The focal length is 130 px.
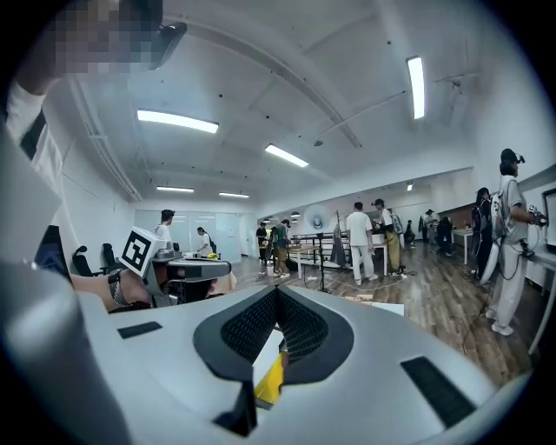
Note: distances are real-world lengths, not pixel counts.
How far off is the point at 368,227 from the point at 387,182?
1269 mm

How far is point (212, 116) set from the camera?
84.22 inches

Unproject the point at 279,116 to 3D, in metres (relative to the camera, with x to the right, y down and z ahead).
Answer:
(0.061, -2.297, 2.372)

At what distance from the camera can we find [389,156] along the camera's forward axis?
7.888 feet

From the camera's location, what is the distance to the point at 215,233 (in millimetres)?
5465

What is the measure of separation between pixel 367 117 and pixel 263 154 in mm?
2944

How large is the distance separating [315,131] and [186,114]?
295.5cm

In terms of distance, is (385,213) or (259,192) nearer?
(385,213)

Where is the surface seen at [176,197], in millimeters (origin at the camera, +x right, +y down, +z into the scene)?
(-4147, -1044, 4665)

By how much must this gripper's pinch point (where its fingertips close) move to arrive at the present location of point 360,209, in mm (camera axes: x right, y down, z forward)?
(1919, -368, 2598)

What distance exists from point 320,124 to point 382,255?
4504 mm

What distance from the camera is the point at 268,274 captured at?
3.849 m

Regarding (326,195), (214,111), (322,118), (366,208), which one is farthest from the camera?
(366,208)

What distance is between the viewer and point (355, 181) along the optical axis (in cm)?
315.3

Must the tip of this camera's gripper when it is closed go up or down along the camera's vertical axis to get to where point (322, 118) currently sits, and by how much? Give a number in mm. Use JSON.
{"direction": "up", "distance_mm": 2367}

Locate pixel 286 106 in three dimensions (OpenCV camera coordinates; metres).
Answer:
(0.196, -2.333, 2.125)

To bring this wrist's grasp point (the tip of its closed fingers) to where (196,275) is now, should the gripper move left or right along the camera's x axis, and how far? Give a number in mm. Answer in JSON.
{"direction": "left", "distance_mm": 125}

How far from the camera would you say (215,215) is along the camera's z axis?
18.440 ft

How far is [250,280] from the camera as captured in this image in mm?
3424

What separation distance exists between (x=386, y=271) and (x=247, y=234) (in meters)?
5.664

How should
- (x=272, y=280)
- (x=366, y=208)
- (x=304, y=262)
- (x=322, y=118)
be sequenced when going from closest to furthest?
1. (x=322, y=118)
2. (x=272, y=280)
3. (x=304, y=262)
4. (x=366, y=208)

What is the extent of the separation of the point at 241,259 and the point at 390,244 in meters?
5.899

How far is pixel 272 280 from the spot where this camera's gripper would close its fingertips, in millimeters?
3540

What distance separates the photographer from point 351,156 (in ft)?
10.423

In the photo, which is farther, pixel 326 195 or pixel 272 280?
pixel 326 195

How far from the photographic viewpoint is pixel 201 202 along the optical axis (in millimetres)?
5293

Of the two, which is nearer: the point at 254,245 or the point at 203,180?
the point at 203,180
